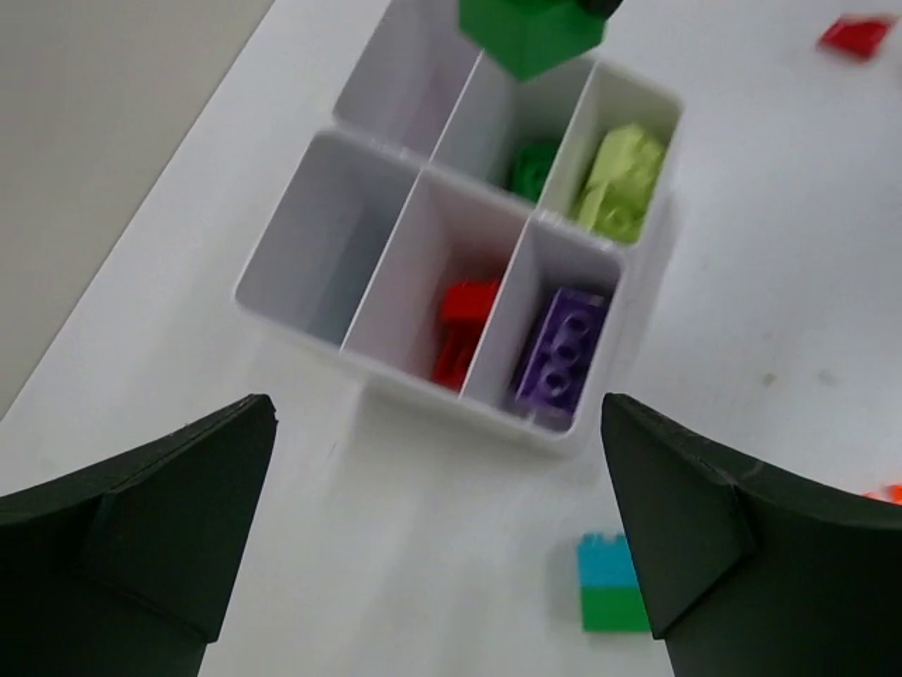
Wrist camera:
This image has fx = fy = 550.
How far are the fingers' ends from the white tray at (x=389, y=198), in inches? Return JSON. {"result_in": 6.6}
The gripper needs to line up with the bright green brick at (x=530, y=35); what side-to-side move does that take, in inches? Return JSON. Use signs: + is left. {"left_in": -1.0}
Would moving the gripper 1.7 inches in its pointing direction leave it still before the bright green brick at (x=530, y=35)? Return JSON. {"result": true}
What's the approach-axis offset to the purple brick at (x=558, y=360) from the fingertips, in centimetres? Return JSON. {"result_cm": 8.9}
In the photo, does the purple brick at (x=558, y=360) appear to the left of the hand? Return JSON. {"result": false}
